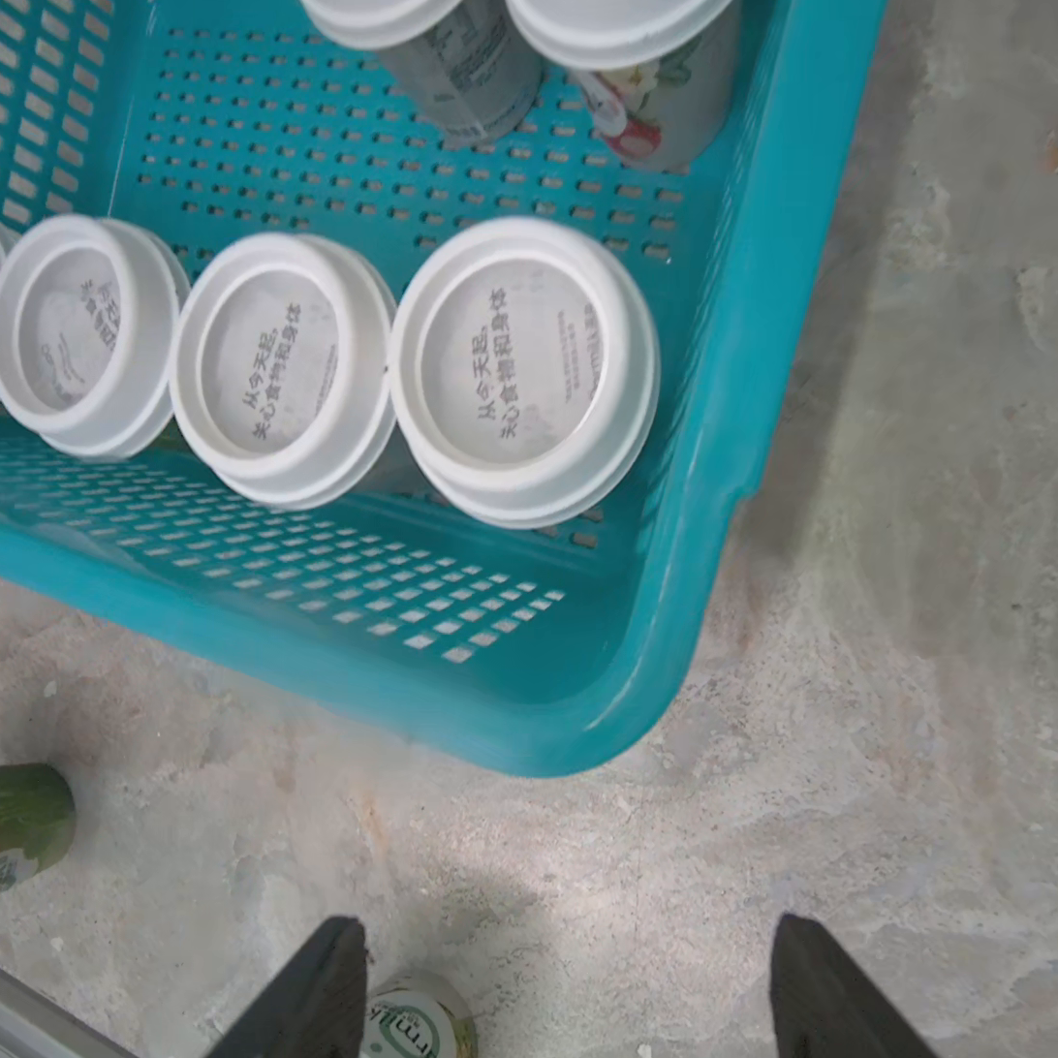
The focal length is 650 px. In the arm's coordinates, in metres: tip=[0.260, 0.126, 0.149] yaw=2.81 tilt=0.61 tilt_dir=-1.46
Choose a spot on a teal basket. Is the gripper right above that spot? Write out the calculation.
Teal basket: at (771, 361)
Spot straight below the gripper: (684, 761)
Offset right in the picture ~ 0.029 m
Offset up in the picture ~ 0.090 m
Picture right, in the arm's axes = (cos(yaw), sin(yaw)) = (cos(2.81), sin(2.81)) = (-0.946, 0.326)
Picture up, in the arm's axes = (-sin(yaw), cos(yaw)) = (-0.326, -0.946)
Move = offset right * picture right + offset up * picture up = 0.029 * (-0.946, 0.326) + 0.090 * (-0.326, -0.946) = (-0.057, -0.076) m
New position = tip + move = (0.260, 0.126) + (-0.057, -0.076) = (0.203, 0.050) m
Length of the move = sqrt((-0.057)**2 + (-0.076)**2) = 0.095 m
Lined up (within 0.02 m)? 0.095 >= 0.02, so no
